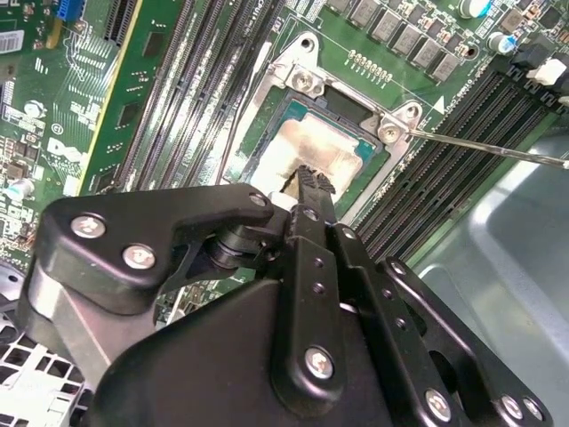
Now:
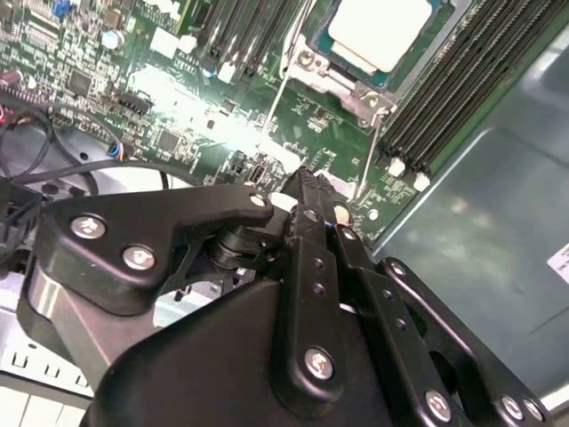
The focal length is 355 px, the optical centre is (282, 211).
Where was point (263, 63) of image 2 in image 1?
hidden
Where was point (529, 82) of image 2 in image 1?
[476, 222]
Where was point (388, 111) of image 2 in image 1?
hidden
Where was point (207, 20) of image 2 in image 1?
[118, 174]
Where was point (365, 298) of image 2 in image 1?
on the gripper
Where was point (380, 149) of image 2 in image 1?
hidden
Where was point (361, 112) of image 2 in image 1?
hidden
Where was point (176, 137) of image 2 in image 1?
hidden
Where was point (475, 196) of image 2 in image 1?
hidden
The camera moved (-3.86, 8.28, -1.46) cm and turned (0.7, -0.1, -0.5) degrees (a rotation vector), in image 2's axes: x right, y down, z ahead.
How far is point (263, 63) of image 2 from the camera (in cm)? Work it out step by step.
Match in image 1: hidden, so can't triangulate
Depth ≈ 20.0 cm
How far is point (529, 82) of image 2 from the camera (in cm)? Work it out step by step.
Match in image 1: (476, 222)
Lens distortion: small
Corrected for the turn = (476, 222) rotated by (-0.7, 0.1, 0.5) degrees = (477, 228)
Parallax in y = 228 - 82 = 146 px
Pixels from centre = 228 - 211 = 17 px
Depth = (focal length · move down - pixels from centre · move ahead) / parallax = (355 · 8.28 - 17 · (-1.46)) / 146 = (2939.4 - (-24.82)) / 146 = 2964.22 / 146 = 20.3 cm
